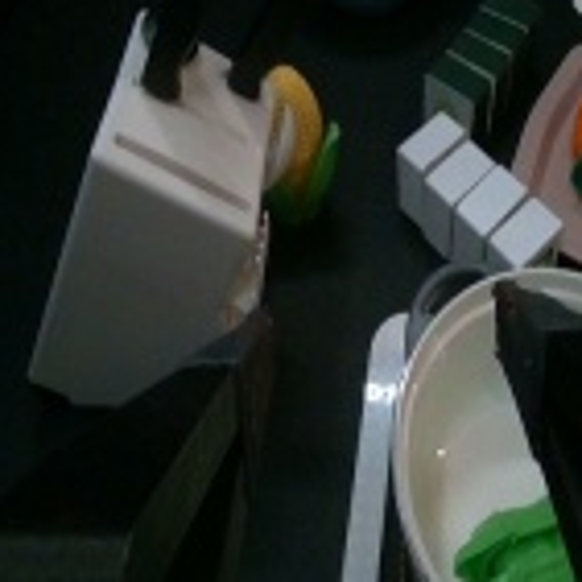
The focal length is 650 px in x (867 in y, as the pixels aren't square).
farther from lens, the spot at (324, 344) or the spot at (418, 101) = spot at (418, 101)
the spot at (142, 348) behind the spot at (171, 196) (depth) (cm) = 5.3
the spot at (439, 489) distance from viewpoint (cm) = 26.9
the spot at (220, 266) / the spot at (307, 282) distance (cm) = 9.9
the spot at (220, 266) distance from lens (cm) = 27.3
